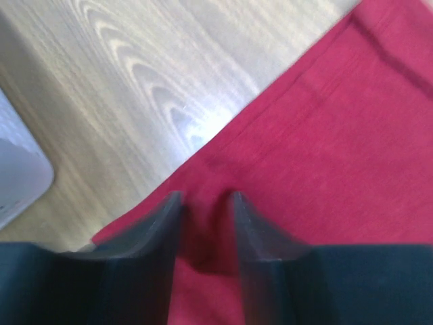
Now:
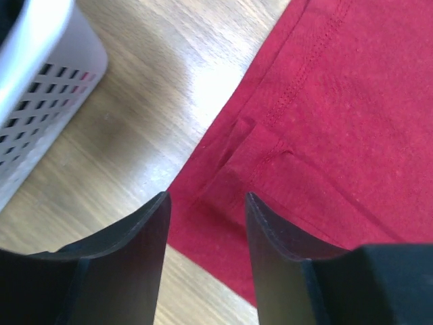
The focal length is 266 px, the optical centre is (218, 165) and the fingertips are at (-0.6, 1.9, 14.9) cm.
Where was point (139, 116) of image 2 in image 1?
[72, 233]
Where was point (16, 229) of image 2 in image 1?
out of view
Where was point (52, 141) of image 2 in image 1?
out of view
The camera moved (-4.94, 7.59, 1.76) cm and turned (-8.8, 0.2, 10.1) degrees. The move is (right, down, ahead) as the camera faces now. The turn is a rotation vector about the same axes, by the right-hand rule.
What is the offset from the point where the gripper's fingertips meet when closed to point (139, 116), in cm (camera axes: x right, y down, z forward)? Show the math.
Same point in image 1: (72, 233)
Lens distortion: small
With the camera's turn undone = (72, 233) rotated by (8.8, -0.2, -10.1) degrees = (86, 215)
Disparity in y = 215 - 116 = 99 px
Pixels from centre = 215 - 165 = 50 px
Depth = (focal length * move down - pixels from centre * move ahead) / disparity = (266 * 7.59 - 50 * 1.76) / 99 = (2018.94 - 88) / 99 = 1930.94 / 99 = 19.5 cm
Right of the camera = (x - centre x) * depth / focal length = (139 - 218) * 19.5 / 266 = -5.8 cm
Down from the camera = (y - centre y) * depth / focal length = (116 - 165) * 19.5 / 266 = -3.6 cm
Offset = (right, down, depth) - fingertips = (-5.8, -3.6, 19.5) - (-0.6, 1.9, 14.9) = (-5.2, -5.5, 4.6) cm
Is that point where the fingertips would close? no
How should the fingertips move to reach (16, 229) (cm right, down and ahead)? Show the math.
Same point in image 1: out of view, so can't triangulate
Estimated depth: about 21.7 cm
Right of the camera: about -16.7 cm
Down from the camera: about 5.3 cm
Offset = (right, down, depth) - fingertips = (-16.7, 5.3, 21.7) - (-0.6, 1.9, 14.9) = (-16.1, 3.4, 6.8) cm
Is that point where the fingertips would close? no
